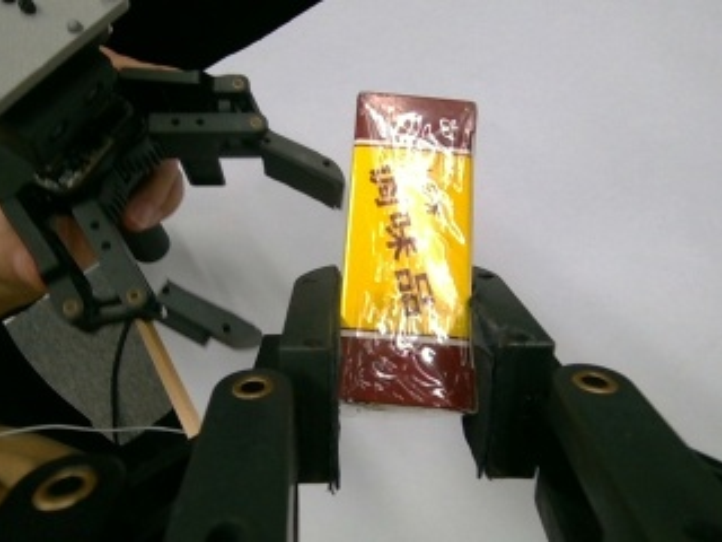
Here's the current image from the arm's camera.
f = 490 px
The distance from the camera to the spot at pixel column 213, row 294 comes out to 34.1 cm.
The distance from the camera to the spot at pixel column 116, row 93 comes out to 19.6 cm.
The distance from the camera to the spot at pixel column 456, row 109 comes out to 11.2 cm.
